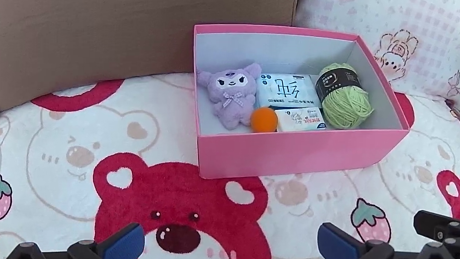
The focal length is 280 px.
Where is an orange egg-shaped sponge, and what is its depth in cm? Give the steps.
Location: (263, 119)
Opposite edges: (250, 119), (277, 119)
Apparent size = 277 - 250 = 27 px
Physical size ≈ 4.0 cm
Depth = focal length * physical size / apparent size = 280 * 4.0 / 27 = 41.5 cm
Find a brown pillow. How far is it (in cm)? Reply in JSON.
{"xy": [63, 14], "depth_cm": 32.9}
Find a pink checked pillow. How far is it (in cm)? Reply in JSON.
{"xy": [437, 18], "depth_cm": 35.7}
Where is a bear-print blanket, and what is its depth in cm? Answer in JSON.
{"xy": [71, 166], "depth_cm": 36.8}
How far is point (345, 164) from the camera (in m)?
0.381
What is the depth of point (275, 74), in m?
0.448
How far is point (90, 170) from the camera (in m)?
0.367
